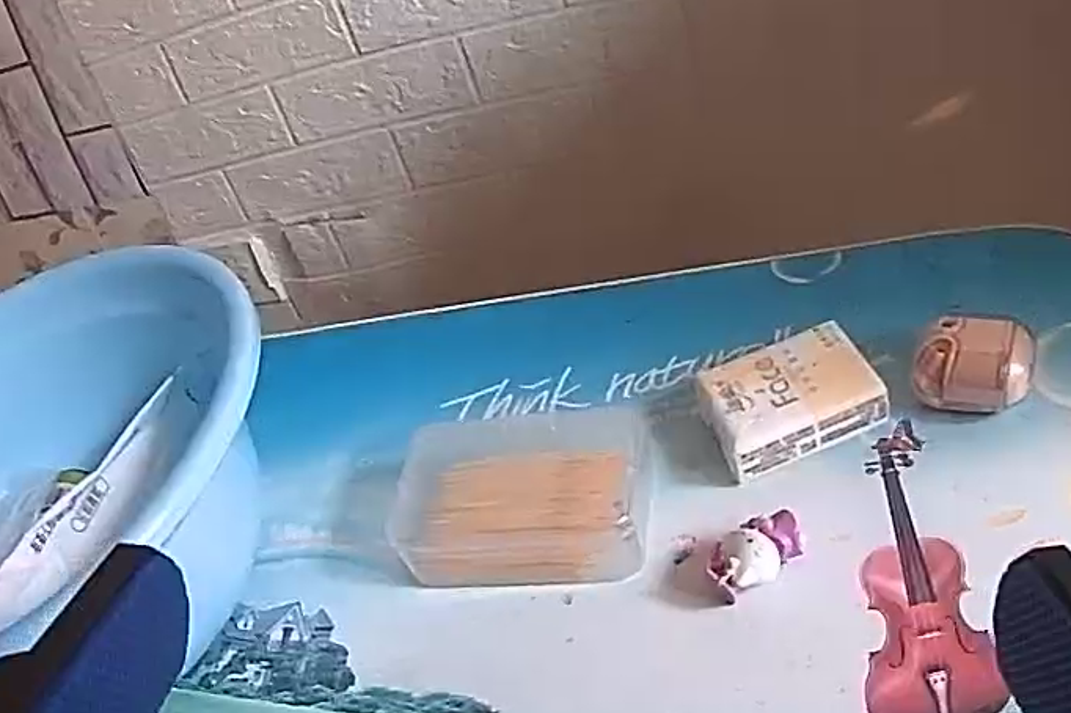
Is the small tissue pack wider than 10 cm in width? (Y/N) N.
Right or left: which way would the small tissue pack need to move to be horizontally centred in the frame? left
